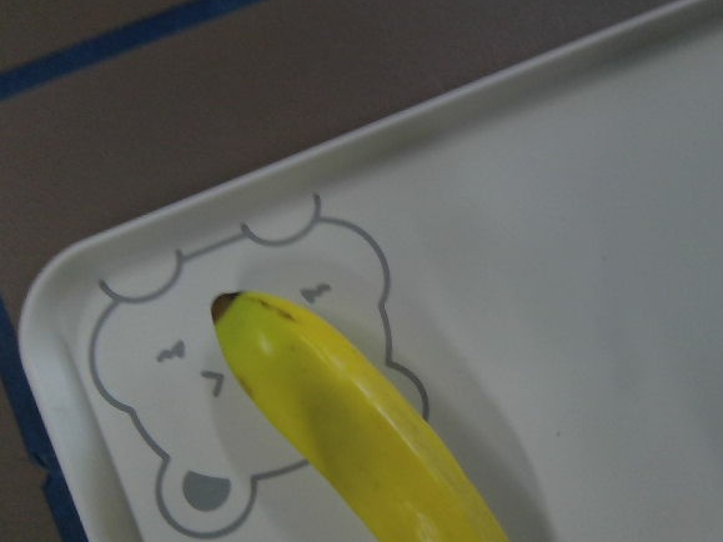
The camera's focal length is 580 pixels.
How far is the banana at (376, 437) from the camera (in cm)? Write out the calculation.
Actual size ≈ 3.2 cm
Endpoints: (327, 480), (412, 408)
Size in the image = √((412 − 327)² + (480 − 408)²) = 111 px
Distance = focal length × actual size / size in the image = 580 × 3.2 / 111 = 16.7 cm
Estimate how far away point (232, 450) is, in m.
0.197
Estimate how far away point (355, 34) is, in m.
0.212
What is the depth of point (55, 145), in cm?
20.3
